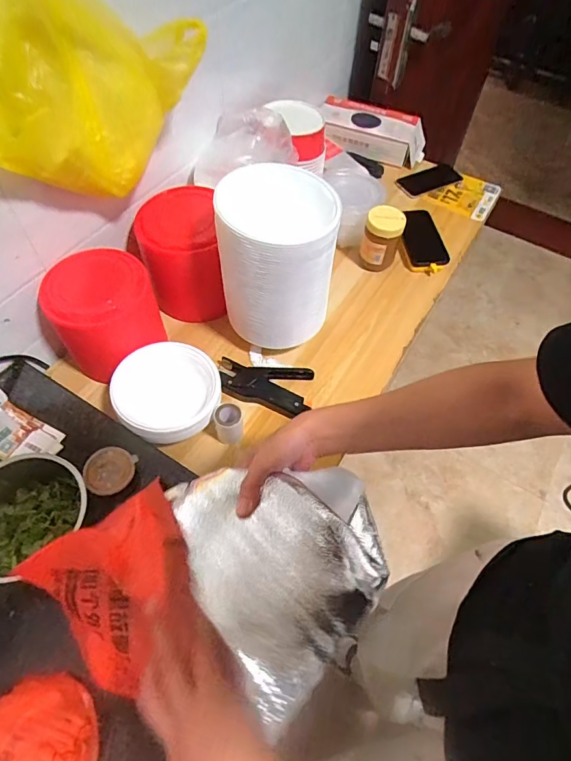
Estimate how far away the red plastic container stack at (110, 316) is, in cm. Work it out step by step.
Opposite edges: (69, 255), (131, 353)
True span ≈ 18.3 cm
Span in pixels = sqrt((131 - 69)^2 + (353 - 255)^2) = 116 px
Focal length ≈ 450 px
Depth = focal length * true span / span in pixels = 450 * 18.3 / 116 = 71.0 cm
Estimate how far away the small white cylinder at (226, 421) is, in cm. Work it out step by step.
Opposite edges: (227, 402), (228, 444)
True span ≈ 6.4 cm
Span in pixels = sqrt((228 - 227)^2 + (444 - 402)^2) = 42 px
Depth = focal length * true span / span in pixels = 450 * 6.4 / 42 = 68.6 cm
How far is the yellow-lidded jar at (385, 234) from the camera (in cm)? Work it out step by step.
Opposite edges: (390, 205), (371, 271)
True span ≈ 13.2 cm
Span in pixels = sqrt((390 - 371)^2 + (271 - 205)^2) = 69 px
Depth = focal length * true span / span in pixels = 450 * 13.2 / 69 = 86.1 cm
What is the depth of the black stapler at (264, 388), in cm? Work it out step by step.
Opposite edges: (218, 365), (313, 379)
True span ≈ 15.8 cm
Span in pixels = sqrt((313 - 218)^2 + (379 - 365)^2) = 96 px
Depth = focal length * true span / span in pixels = 450 * 15.8 / 96 = 74.1 cm
